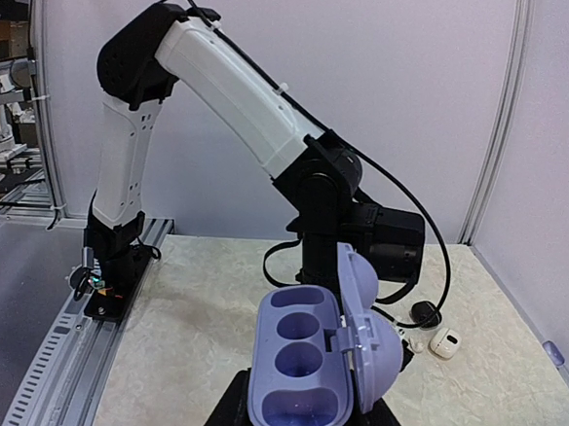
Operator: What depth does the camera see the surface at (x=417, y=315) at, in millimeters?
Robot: 501 mm.
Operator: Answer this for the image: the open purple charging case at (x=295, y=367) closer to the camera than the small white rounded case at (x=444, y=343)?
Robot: Yes.
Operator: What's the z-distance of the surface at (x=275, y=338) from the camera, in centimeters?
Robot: 9.3 cm.
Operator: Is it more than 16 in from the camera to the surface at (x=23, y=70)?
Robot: Yes.
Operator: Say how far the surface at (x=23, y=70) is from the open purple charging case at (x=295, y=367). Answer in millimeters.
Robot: 906 mm.
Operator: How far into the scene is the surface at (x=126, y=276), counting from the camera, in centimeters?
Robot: 50.9 cm.
